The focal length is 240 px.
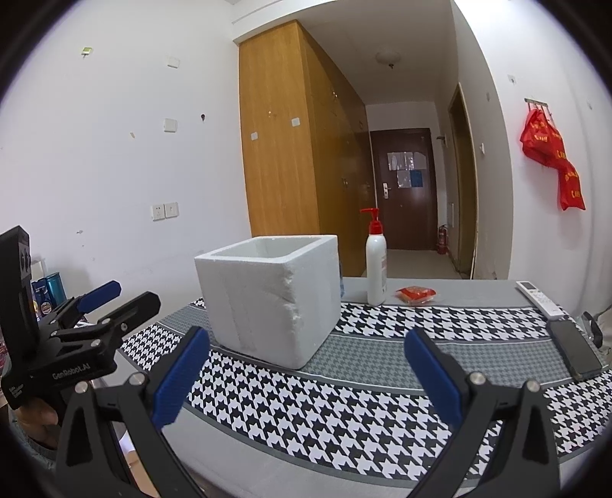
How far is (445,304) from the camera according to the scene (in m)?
0.426

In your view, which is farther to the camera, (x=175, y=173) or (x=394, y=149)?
(x=394, y=149)

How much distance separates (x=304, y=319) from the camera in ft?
1.002

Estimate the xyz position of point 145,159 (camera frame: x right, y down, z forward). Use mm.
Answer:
(-876, -550, 967)

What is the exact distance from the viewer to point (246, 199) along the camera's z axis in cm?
177.0

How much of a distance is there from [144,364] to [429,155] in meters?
4.097

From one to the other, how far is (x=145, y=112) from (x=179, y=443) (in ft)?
4.834

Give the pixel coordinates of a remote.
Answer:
(539, 298)

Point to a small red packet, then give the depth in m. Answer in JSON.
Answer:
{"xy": [416, 294], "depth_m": 0.447}

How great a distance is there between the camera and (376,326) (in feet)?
1.297

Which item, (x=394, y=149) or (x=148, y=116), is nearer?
(x=148, y=116)

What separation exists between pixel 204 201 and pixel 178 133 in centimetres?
49.3

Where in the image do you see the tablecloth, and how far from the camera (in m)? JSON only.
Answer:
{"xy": [344, 413], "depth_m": 0.223}

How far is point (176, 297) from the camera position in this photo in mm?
1227

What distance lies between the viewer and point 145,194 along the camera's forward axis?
1.008 meters

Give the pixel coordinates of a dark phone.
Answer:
[573,349]

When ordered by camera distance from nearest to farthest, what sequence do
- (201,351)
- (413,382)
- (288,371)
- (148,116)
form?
(201,351)
(413,382)
(288,371)
(148,116)

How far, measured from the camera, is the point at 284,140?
1515 mm

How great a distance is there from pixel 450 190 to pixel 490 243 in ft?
6.091

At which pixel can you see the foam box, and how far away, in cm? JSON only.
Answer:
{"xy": [270, 294], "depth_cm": 28.2}

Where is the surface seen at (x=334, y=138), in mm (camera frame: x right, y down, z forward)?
(250, -1083, 1866)

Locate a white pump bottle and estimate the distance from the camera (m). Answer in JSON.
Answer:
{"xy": [376, 268], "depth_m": 0.452}

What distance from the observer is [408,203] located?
3523 millimetres
